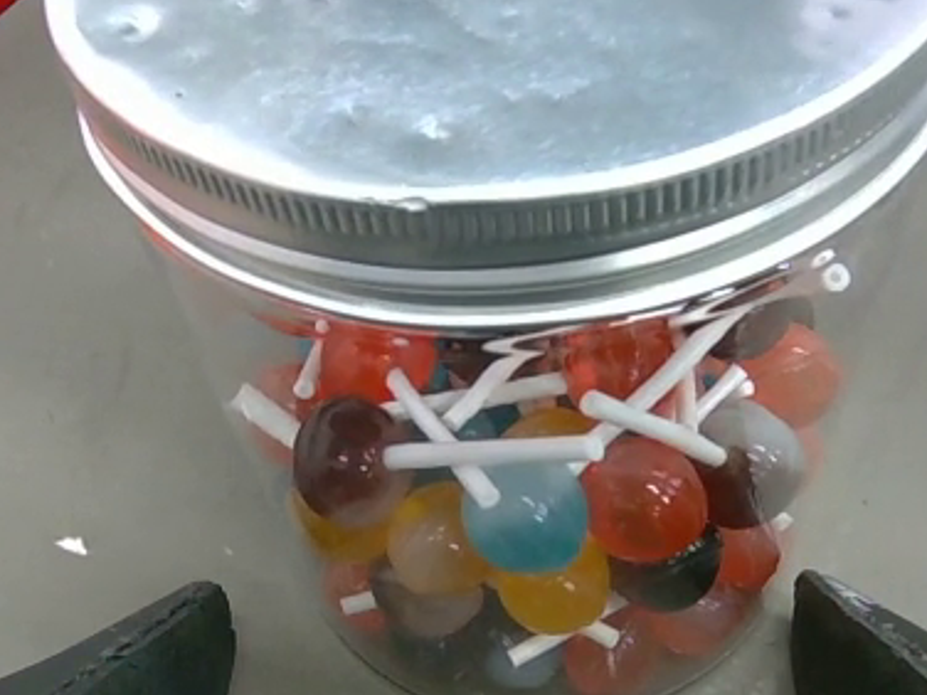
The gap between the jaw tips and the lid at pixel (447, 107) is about 9 cm.
